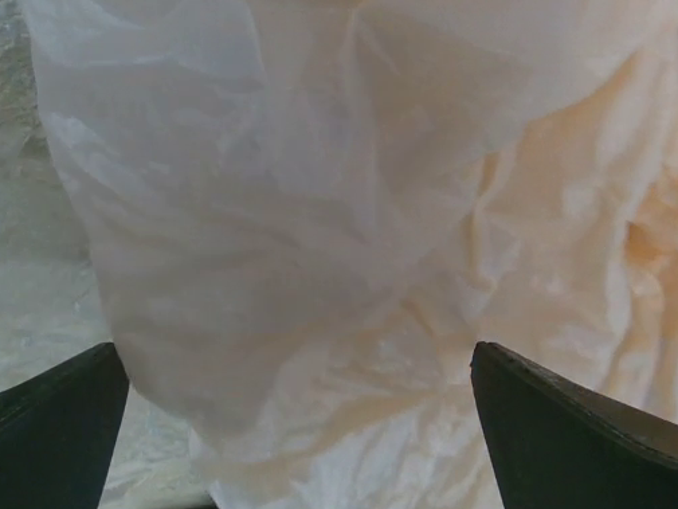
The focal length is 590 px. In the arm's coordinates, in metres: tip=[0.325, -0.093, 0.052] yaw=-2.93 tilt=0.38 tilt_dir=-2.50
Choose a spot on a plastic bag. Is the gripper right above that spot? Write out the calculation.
Plastic bag: pixel (428, 139)
Spot straight below the gripper: (293, 344)
Error right in the picture ≈ 0.041 m
Error up in the picture ≈ 0.045 m
Picture right, in the arm's axes = (cos(yaw), sin(yaw)) = (cos(-2.93), sin(-2.93)) = (-0.978, -0.210)
Picture up, in the arm's axes = (-sin(yaw), cos(yaw)) = (0.210, -0.978)
Move = error right × picture right + error up × picture up = 0.041 × (-0.978, -0.210) + 0.045 × (0.210, -0.978) = (-0.031, -0.053) m
Target = tip + move = (0.325, -0.093) + (-0.031, -0.053) = (0.294, -0.146) m
Length of the move = √((-0.031)² + (-0.053)²) = 0.061 m
Lined up (within 0.02 m)? 0.061 ≥ 0.02, so no
